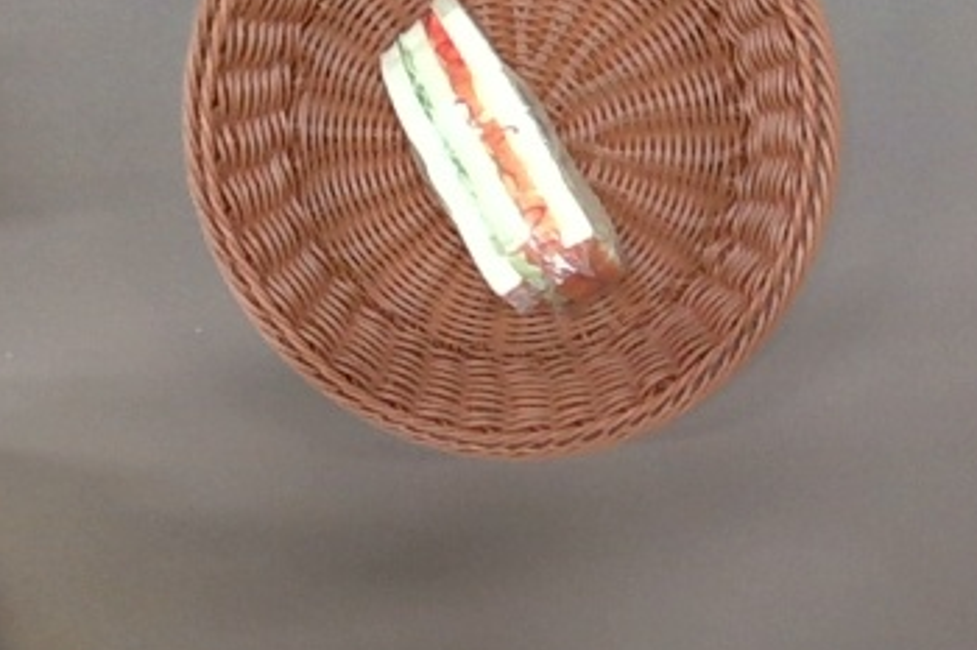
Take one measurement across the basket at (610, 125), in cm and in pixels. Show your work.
Actual span: about 28.9 cm
Endpoints: (188, 125), (838, 125)
Span in pixels = 838 - 188 = 650 px
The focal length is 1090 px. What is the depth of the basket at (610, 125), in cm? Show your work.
Depth = focal length * actual span / span in pixels = 1090 * 28.9 / 650 = 48.5 cm
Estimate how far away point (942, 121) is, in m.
0.531
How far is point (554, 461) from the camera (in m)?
0.595
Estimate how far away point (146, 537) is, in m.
0.612
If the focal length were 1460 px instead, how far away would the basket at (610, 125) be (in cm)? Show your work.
Depth = focal length * actual span / span in pixels = 1460 * 28.9 / 650 = 64.9 cm
